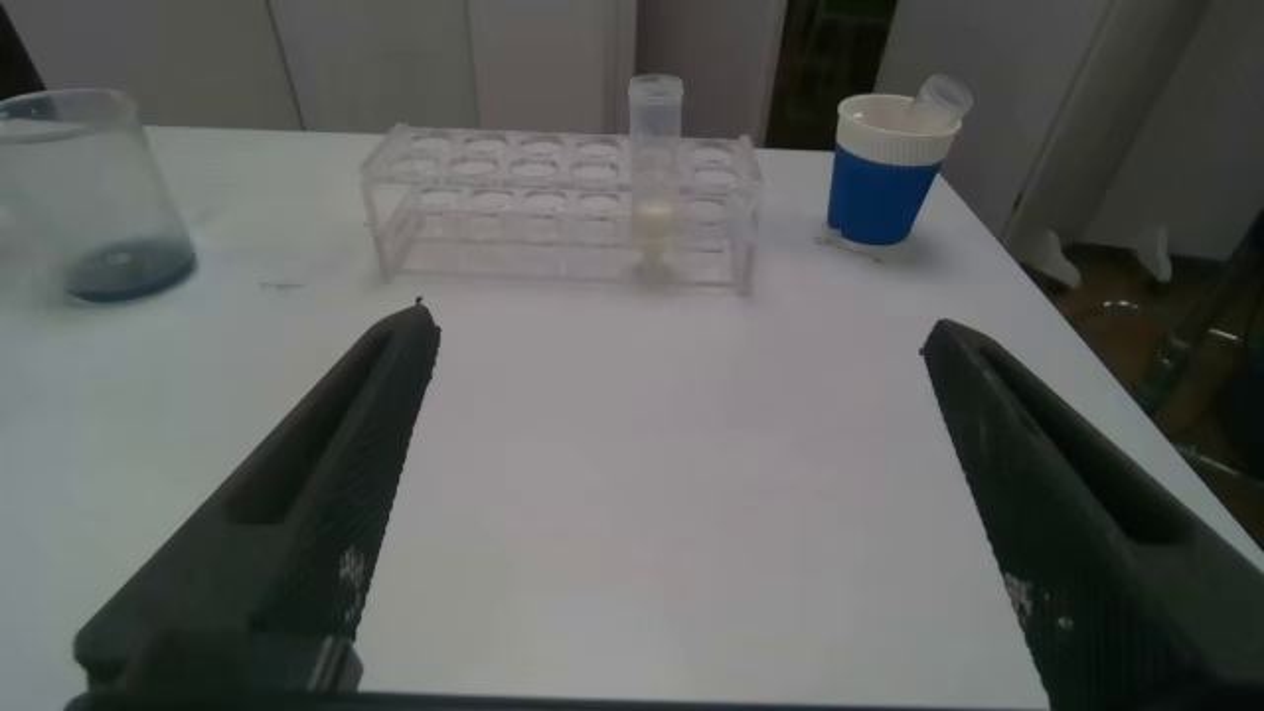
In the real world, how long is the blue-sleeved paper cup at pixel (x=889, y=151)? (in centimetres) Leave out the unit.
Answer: 10
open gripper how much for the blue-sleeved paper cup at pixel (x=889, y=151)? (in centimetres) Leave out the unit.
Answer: 6
